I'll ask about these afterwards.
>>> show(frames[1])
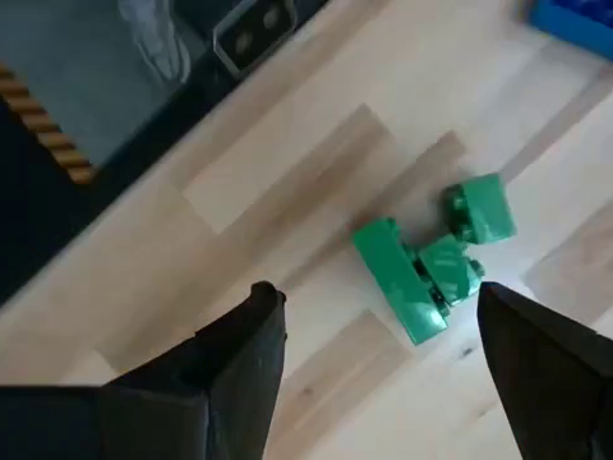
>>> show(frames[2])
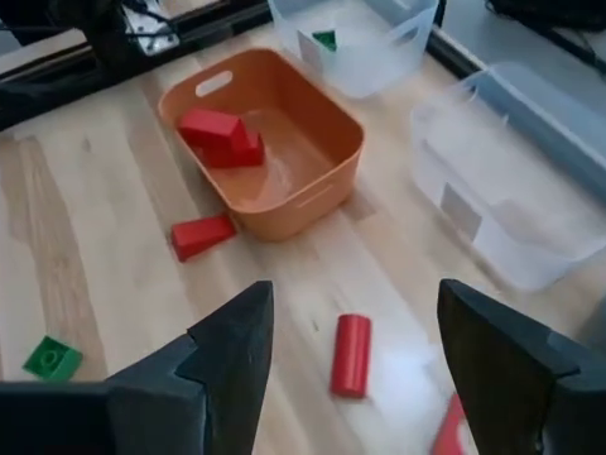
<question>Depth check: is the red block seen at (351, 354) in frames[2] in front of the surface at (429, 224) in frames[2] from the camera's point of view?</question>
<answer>yep</answer>
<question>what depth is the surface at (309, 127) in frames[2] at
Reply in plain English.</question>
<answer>The surface at (309, 127) in frames[2] is at a depth of 46 centimeters.</answer>
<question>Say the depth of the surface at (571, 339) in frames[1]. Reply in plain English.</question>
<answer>In camera coordinates, the surface at (571, 339) in frames[1] has a depth of 7 centimeters.</answer>
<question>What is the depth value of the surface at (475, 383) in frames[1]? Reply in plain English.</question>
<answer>Measured from the camera, the surface at (475, 383) in frames[1] is 23 centimeters away.</answer>
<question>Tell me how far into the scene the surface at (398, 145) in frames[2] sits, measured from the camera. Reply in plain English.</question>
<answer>The depth of the surface at (398, 145) in frames[2] is 47 centimeters.</answer>
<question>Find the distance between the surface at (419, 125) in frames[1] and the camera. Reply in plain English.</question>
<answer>The depth of the surface at (419, 125) in frames[1] is 23 centimeters.</answer>
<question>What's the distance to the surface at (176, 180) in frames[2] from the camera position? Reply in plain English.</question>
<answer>The photo places the surface at (176, 180) in frames[2] at a depth of 48 centimeters.</answer>
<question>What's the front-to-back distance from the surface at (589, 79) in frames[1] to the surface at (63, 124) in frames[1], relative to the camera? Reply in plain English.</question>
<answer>The additional distance from the camera to the surface at (63, 124) in frames[1], beyond the surface at (589, 79) in frames[1], is 4 centimeters.</answer>
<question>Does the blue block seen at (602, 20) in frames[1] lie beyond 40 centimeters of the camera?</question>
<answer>nope</answer>
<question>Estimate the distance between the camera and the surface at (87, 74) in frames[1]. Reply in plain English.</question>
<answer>The range from the camera to the surface at (87, 74) in frames[1] is 25 centimeters.</answer>
